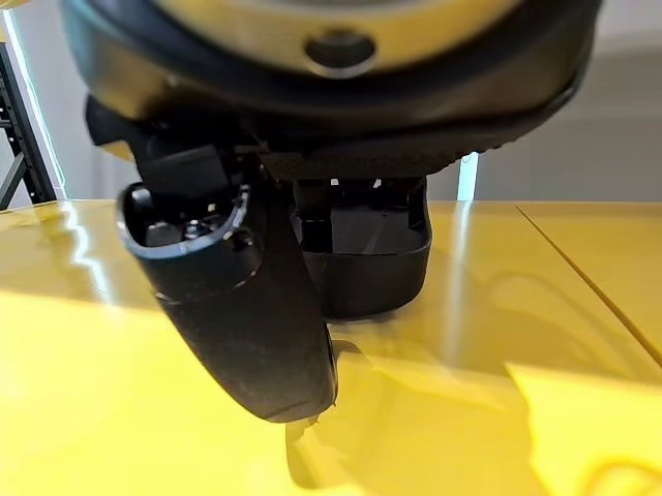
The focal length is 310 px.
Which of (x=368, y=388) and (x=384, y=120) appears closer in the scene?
(x=384, y=120)

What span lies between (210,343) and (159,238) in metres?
0.024

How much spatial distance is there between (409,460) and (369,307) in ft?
0.215

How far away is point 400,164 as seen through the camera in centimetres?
7.4

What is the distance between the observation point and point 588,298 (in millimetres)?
189

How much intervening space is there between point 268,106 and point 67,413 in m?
0.164

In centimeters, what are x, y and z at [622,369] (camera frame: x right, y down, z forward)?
(13.0, 5.1, 13.6)

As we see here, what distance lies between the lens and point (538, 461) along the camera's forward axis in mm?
105

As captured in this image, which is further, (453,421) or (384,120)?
(453,421)

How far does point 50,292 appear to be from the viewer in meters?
0.233

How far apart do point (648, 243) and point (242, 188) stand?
0.343 meters

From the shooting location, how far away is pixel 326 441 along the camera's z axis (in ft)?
0.374

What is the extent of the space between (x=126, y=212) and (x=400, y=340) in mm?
135

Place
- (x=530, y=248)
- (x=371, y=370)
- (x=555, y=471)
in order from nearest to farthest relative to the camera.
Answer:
(x=555, y=471)
(x=371, y=370)
(x=530, y=248)

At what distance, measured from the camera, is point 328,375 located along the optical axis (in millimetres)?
83

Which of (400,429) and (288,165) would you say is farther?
(400,429)

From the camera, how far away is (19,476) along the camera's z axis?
4.29 inches

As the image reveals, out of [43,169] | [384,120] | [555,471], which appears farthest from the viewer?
[43,169]

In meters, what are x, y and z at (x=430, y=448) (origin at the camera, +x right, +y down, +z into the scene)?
(0.036, 0.069, 0.110)

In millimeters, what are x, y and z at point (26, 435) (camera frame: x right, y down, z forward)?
(-127, 76, 127)

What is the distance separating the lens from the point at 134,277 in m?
0.254

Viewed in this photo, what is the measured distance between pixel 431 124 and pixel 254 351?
0.058m

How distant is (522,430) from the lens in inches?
4.53
